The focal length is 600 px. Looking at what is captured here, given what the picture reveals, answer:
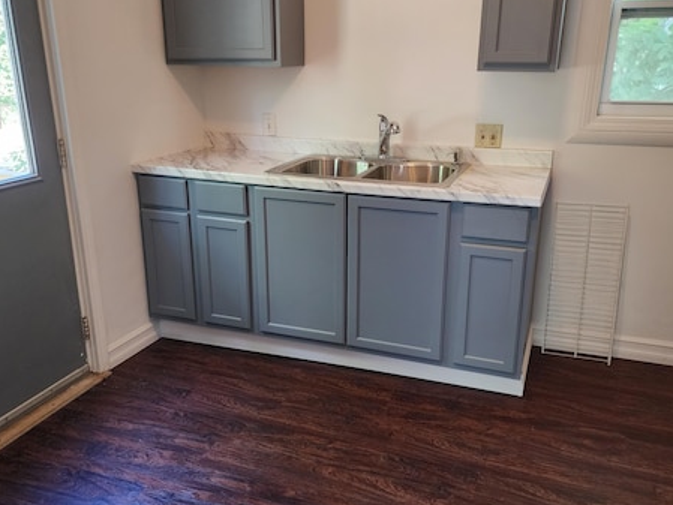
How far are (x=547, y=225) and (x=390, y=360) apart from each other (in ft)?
3.37

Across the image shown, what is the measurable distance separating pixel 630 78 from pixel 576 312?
1135 millimetres

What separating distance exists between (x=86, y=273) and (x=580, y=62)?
7.95 feet

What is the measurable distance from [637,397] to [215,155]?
7.84ft

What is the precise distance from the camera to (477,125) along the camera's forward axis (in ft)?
9.72

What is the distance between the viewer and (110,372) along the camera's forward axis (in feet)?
9.45

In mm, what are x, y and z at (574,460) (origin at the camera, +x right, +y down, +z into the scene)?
(894, 782, 2271)

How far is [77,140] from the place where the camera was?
256 centimetres

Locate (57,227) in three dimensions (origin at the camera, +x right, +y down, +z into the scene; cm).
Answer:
(-119, -11, 256)

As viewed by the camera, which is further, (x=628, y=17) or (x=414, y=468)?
(x=628, y=17)

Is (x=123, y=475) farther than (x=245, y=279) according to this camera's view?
No

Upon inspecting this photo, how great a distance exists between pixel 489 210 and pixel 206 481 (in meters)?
1.49

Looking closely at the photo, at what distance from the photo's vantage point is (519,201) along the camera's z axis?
235 centimetres

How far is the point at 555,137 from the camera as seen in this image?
287 centimetres

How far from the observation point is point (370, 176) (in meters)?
2.95

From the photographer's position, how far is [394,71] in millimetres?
3034

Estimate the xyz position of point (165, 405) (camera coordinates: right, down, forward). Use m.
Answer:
(-0.75, 0.67, 2.63)

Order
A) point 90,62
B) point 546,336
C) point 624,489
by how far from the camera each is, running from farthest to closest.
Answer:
point 546,336 > point 90,62 > point 624,489

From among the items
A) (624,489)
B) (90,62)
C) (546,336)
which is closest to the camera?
(624,489)

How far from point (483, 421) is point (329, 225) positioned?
106 centimetres

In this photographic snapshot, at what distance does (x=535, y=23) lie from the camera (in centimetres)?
249

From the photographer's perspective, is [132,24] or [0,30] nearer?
[0,30]

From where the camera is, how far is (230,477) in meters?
2.17
